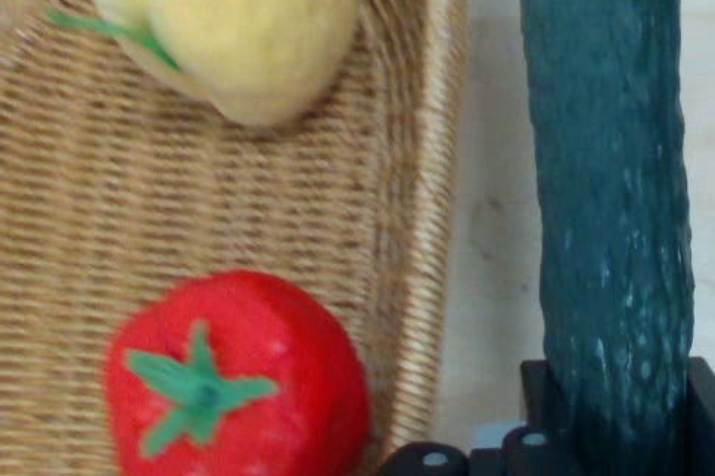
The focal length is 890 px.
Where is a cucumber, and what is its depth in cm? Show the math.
Location: (614, 224)
Edge pixels: (541, 255), (690, 247)
Apparent size = √((690 - 541)² + (255 - 247)²) = 149 px
Physical size ≈ 3.0 cm
Distance = focal length · physical size / apparent size = 890 · 3.0 / 149 = 17.9 cm
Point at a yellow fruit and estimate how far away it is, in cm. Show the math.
Location: (243, 24)
Edge pixels: (118, 42), (351, 42)
Apparent size = 351 - 118 = 233 px
Physical size ≈ 7.3 cm
Distance = focal length · physical size / apparent size = 890 · 7.3 / 233 = 27.9 cm
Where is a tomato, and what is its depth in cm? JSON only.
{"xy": [238, 400], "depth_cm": 25.3}
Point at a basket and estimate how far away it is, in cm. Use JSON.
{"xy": [118, 179], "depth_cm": 34.3}
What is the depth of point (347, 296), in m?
0.320
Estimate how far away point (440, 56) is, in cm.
25.6
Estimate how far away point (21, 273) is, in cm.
34.1
